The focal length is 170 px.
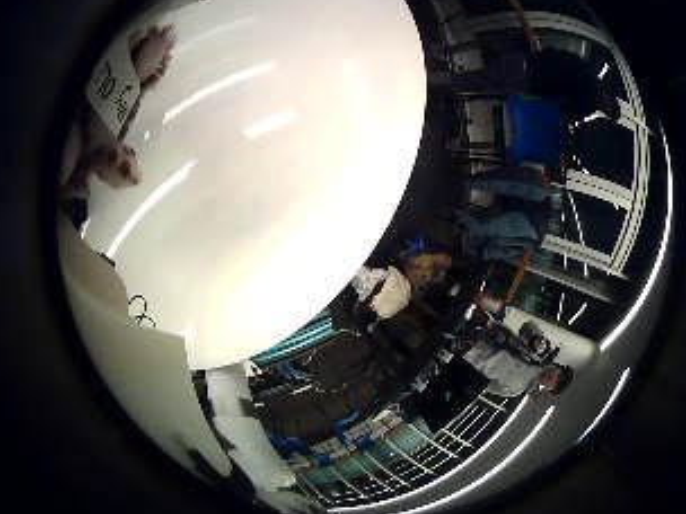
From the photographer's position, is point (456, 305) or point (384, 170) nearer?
point (384, 170)

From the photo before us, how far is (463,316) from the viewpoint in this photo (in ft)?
2.409

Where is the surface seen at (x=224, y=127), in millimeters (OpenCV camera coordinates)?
(-146, -138, 134)

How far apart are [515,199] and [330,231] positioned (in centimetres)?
151.0

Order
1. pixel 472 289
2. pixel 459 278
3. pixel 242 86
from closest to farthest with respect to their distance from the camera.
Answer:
1. pixel 242 86
2. pixel 472 289
3. pixel 459 278

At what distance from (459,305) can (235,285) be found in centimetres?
97.0

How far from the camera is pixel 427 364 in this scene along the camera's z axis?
2.555ft

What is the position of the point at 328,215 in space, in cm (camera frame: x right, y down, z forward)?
(-2.3, -6.2, 25.1)

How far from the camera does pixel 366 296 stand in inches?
46.09

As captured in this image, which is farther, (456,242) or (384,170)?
(456,242)

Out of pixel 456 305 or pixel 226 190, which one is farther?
pixel 456 305

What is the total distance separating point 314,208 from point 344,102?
164 millimetres

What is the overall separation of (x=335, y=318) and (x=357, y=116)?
1.462 m

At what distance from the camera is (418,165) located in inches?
47.55

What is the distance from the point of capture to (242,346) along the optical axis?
0.921 ft

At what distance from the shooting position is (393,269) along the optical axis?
116.4 centimetres

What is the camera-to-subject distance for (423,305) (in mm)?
1490

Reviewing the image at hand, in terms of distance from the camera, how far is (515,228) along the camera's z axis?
2.336 ft

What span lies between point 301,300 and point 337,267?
87 millimetres

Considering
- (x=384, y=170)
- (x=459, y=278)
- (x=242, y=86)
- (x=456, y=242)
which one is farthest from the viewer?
(x=456, y=242)

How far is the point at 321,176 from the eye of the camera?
0.219 m

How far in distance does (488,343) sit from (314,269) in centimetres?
122.5

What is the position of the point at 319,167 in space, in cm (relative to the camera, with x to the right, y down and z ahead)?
(-3.6, -12.1, 21.1)
